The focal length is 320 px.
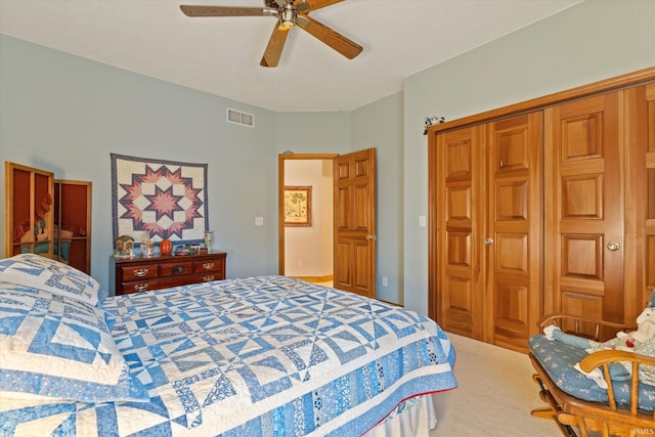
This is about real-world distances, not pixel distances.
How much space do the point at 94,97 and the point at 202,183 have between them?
1326 millimetres

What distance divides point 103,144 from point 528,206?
13.2 feet

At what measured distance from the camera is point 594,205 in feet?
7.47

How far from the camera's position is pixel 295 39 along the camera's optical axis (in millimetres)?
2783

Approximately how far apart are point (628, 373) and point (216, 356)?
1816 millimetres

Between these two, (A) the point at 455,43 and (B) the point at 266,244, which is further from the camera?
(B) the point at 266,244

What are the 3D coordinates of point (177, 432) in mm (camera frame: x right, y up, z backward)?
(-399, -570, -845)

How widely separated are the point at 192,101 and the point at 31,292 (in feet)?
10.4

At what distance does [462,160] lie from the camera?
10.1ft

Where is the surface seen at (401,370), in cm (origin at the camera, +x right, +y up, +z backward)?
(34, -70, -146)

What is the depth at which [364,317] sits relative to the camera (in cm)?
157

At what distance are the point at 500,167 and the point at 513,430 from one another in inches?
78.6

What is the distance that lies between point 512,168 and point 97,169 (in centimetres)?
393

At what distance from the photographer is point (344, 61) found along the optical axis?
126 inches

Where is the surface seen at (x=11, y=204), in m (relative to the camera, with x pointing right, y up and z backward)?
(-2.09, 0.09, -2.10)

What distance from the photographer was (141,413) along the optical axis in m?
0.84

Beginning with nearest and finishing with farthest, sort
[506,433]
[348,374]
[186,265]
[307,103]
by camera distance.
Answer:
[348,374] → [506,433] → [186,265] → [307,103]

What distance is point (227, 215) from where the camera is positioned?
4.15m

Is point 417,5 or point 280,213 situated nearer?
point 417,5

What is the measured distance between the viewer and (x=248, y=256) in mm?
4332

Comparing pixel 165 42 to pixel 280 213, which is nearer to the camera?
pixel 165 42

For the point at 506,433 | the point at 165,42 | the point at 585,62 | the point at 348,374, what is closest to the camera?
the point at 348,374

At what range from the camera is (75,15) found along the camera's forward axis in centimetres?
246
